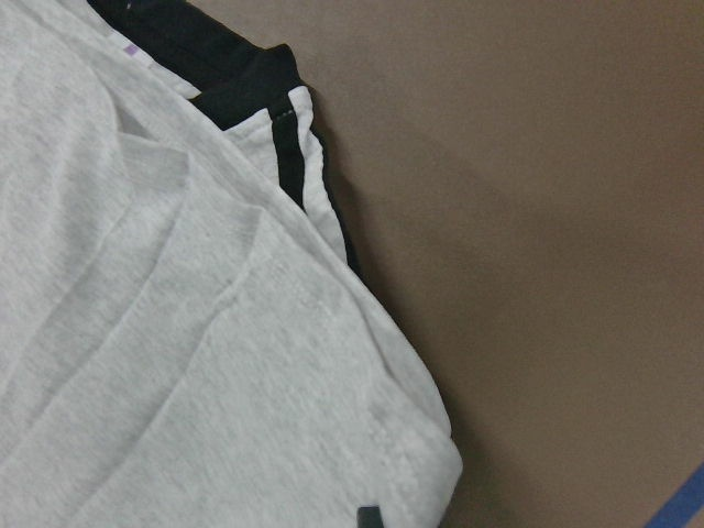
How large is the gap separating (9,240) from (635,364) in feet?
0.884

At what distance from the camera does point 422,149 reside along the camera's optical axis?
207 mm

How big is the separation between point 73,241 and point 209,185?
6.8 cm

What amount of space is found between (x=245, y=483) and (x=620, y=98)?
7.97 inches

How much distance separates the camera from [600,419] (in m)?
0.191

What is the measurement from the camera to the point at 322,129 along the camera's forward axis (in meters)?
0.214

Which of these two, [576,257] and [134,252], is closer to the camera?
[576,257]

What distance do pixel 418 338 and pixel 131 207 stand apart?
0.135 meters

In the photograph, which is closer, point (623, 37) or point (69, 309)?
point (623, 37)

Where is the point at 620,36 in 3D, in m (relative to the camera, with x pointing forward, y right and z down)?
(0.196, 0.103, -0.087)

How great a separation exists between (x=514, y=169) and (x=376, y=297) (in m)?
0.074

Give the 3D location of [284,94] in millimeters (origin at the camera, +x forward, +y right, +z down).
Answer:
(218, -30, -72)

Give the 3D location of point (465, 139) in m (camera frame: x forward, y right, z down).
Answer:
(0.204, 0.045, -0.049)

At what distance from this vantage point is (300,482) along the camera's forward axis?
175 millimetres

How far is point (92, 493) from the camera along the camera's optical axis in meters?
0.207

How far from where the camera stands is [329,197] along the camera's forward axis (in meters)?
0.211

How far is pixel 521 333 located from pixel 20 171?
0.762 ft

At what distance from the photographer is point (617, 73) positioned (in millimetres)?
195

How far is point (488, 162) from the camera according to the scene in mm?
202

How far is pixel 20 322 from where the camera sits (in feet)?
0.743
